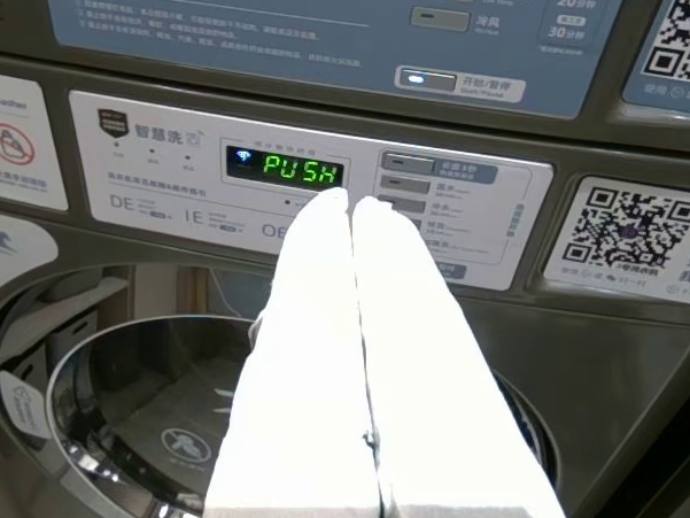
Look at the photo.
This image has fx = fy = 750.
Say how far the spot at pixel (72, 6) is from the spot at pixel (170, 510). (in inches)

~24.1in.

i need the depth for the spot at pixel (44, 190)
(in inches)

~19.1in.

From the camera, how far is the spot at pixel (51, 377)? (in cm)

~67.3cm.

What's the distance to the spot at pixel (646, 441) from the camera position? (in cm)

~61.7cm.

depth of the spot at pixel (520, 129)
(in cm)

~40.2cm.

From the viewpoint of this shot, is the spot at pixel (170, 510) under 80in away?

Yes.

